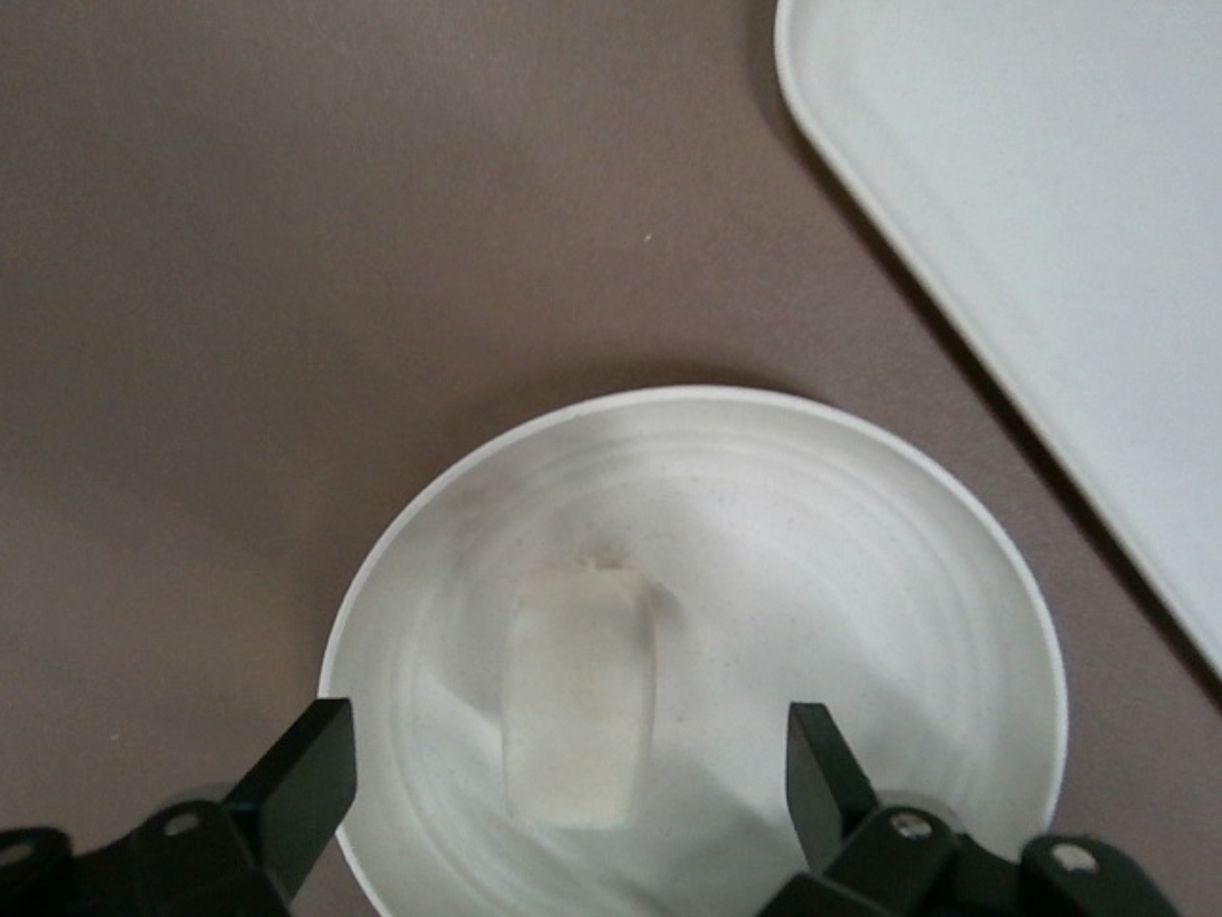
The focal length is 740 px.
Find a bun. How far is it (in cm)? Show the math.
Location: (577, 702)
Endpoints: (579, 566), (579, 828)
Apparent size = 828 − 566 = 262 px
Actual size ≈ 6.9 cm
Depth = focal length × actual size / apparent size = 740 × 6.9 / 262 = 19.5 cm
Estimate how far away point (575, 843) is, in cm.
22.9
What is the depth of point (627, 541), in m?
0.209
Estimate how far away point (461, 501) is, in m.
0.192
